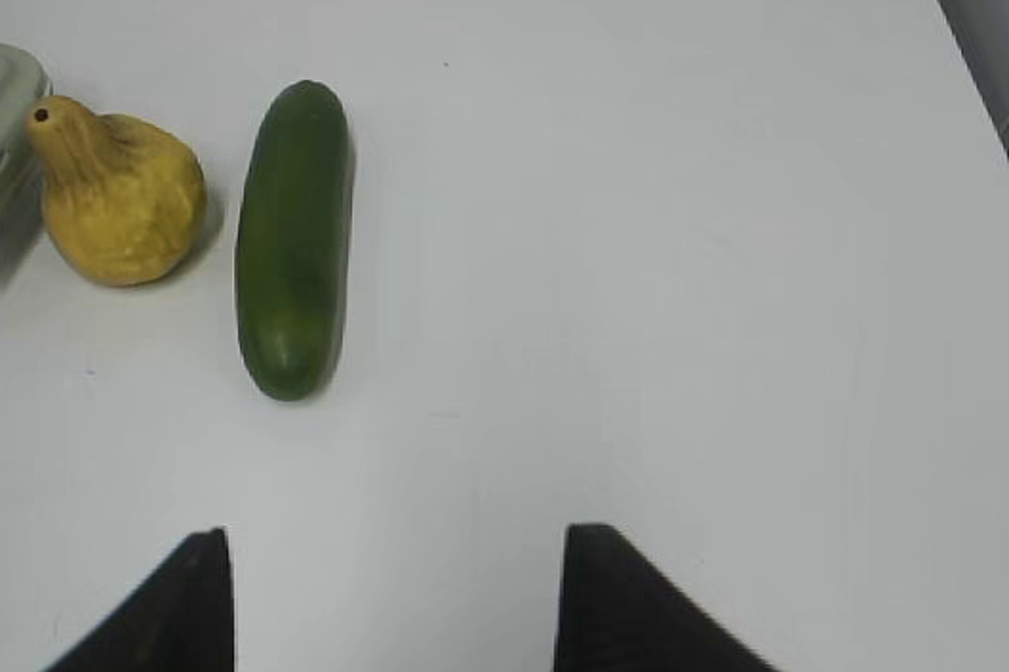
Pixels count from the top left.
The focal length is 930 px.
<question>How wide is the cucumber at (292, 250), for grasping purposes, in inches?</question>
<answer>Roughly 1.9 in.</answer>
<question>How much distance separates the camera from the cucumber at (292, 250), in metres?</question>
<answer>The camera is 0.383 m from the cucumber at (292, 250).</answer>
